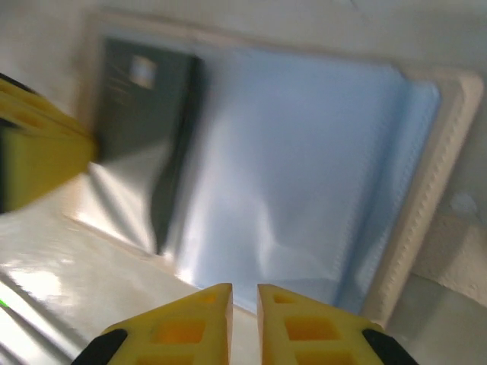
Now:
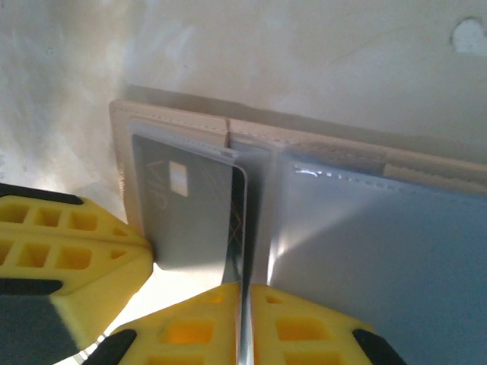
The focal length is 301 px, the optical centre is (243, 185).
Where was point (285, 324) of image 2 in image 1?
on the gripper
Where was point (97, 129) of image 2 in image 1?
[59, 42]
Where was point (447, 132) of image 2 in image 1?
[327, 45]
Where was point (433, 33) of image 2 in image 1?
out of view
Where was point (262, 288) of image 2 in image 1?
on the gripper
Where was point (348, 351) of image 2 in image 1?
on the gripper
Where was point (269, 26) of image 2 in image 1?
out of view
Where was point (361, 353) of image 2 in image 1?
on the gripper
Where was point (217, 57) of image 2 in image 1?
out of view
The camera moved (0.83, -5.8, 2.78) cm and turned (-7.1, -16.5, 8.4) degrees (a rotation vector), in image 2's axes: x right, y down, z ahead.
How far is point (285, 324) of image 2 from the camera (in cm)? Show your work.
In image 1: it moves with the camera, so can't triangulate
Depth by eye ≈ 7.1 cm
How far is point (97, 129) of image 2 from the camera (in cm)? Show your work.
In image 1: (59, 42)
Lens distortion: small
Without the rotation = (59, 42) rotated by (7.1, 16.5, -8.4) degrees = (136, 37)
Disparity in y = 37 - 129 = -92 px
Pixels from centre = 37 - 185 = -148 px
Depth = (focal length × move down - pixels from centre × move ahead) / disparity = (301 × (-5.8) - (-148) × 2.78) / (-92) = (-1745.8 - (-411.44)) / (-92) = -1334.36 / (-92) = 14.5 cm
